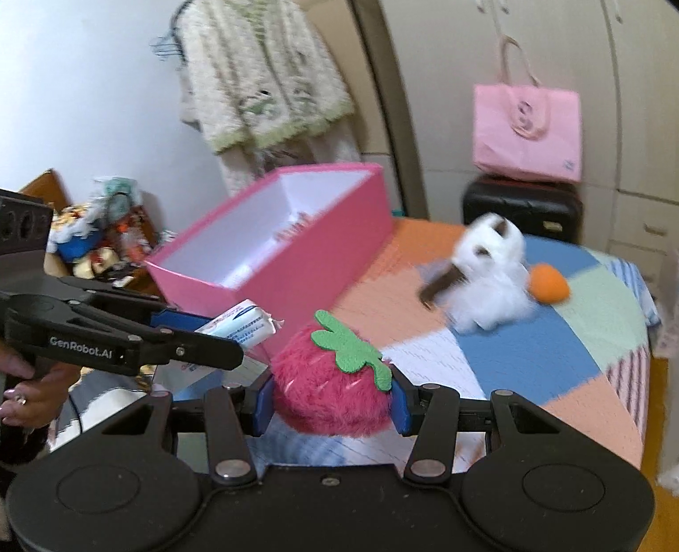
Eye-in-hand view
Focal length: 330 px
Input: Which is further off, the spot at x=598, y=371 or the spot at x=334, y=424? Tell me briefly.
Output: I'd go with the spot at x=598, y=371.
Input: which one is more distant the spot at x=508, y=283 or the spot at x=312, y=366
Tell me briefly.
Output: The spot at x=508, y=283.
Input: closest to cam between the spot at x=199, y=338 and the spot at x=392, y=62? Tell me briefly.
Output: The nearer one is the spot at x=199, y=338.
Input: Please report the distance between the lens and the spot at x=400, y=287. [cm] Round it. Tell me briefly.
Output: The spot at x=400, y=287 sits about 38cm away.
